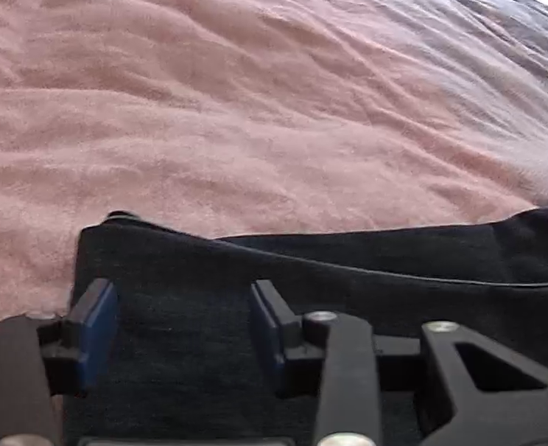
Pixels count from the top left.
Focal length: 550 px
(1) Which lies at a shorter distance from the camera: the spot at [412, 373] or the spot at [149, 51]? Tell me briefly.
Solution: The spot at [412, 373], it seems.
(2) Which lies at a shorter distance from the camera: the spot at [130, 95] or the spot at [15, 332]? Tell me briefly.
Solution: The spot at [15, 332], it seems.
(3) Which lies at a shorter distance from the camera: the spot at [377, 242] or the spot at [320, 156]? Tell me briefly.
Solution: The spot at [377, 242], it seems.
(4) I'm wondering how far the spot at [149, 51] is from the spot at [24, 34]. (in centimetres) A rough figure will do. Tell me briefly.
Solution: Somewhere around 11cm.
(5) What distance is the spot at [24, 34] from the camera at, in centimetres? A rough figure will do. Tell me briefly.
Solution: 41cm.
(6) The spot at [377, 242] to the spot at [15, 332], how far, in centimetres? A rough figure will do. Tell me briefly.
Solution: Somewhere around 22cm.
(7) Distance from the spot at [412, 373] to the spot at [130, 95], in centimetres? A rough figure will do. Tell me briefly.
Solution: Best guess: 33cm.
